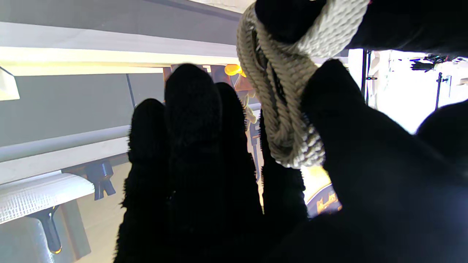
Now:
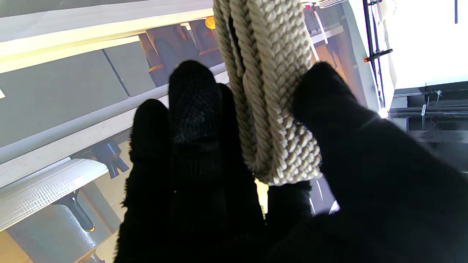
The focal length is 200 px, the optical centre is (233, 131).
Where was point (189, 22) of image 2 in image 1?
[211, 66]
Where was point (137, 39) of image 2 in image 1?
[161, 71]
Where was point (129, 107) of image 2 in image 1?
hidden
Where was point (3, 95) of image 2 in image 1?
[18, 97]
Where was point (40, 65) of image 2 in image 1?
[64, 76]
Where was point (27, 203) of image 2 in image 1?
[1, 210]
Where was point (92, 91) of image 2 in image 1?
[105, 110]
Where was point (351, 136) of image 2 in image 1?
on the gripper
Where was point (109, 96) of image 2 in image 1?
[119, 118]
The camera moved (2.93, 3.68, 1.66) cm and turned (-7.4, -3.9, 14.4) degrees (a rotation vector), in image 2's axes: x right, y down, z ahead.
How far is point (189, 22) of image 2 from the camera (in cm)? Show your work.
Match in image 1: (211, 66)
Lens distortion: small
Corrected for the turn = (211, 66) rotated by (7.4, 3.9, -14.4) degrees = (204, 43)
Shift in y = 43 - 22 = 21 px
Pixels from centre = 43 - 131 = -88 px
Depth = (focal length * move down - pixels from centre * move ahead) / shift = (200 * 3.68 - (-88) * 1.66) / 21 = (736 - (-146.08)) / 21 = 882.08 / 21 = 42.0 cm
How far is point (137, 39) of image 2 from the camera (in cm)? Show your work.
Match in image 1: (161, 71)
Lens distortion: small
Corrected for the turn = (161, 71) rotated by (7.4, 3.9, -14.4) degrees = (157, 63)
Shift in y = 63 - 39 = 24 px
Pixels from centre = 63 - 131 = -68 px
Depth = (focal length * move down - pixels from centre * move ahead) / shift = (200 * 3.68 - (-68) * 1.66) / 24 = (736 - (-112.88)) / 24 = 848.88 / 24 = 35.4 cm
